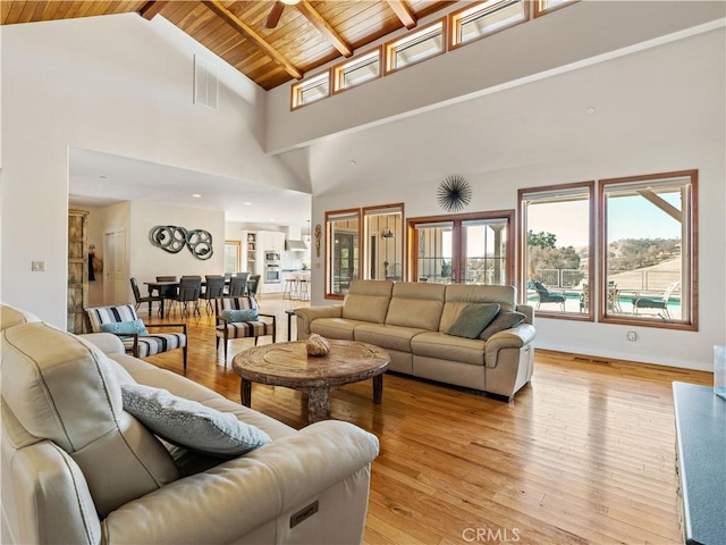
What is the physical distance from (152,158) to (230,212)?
5186 millimetres

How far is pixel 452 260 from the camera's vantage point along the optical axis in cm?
639

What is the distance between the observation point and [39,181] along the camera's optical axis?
14.2 feet

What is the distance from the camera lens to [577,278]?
5199mm

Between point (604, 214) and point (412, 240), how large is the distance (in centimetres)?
294

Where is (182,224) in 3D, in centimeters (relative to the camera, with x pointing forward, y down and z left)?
(947, -122, 460)

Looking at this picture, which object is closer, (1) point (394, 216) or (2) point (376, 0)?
(2) point (376, 0)

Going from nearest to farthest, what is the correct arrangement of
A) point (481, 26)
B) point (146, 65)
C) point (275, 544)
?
point (275, 544) < point (481, 26) < point (146, 65)

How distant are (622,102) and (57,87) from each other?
21.4 feet

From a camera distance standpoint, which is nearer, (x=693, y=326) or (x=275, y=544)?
(x=275, y=544)

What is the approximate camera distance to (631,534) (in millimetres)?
1673

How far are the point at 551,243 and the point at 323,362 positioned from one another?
13.5ft

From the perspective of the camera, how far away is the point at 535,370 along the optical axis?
13.8 feet

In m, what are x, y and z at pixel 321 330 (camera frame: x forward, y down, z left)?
(4.51, 0.71, 0.50)

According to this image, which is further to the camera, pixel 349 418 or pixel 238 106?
pixel 238 106

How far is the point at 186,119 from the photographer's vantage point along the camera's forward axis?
18.5 ft

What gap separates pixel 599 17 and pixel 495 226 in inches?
116

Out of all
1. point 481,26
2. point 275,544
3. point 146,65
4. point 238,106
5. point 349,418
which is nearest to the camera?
point 275,544

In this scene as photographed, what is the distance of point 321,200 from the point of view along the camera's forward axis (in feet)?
26.1

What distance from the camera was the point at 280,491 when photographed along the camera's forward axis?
1.05 meters

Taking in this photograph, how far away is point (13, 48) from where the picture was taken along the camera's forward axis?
13.7ft

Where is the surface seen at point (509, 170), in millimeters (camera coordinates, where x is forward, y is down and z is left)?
(5574, -1518, -2197)

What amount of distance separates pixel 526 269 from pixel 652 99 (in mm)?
2508
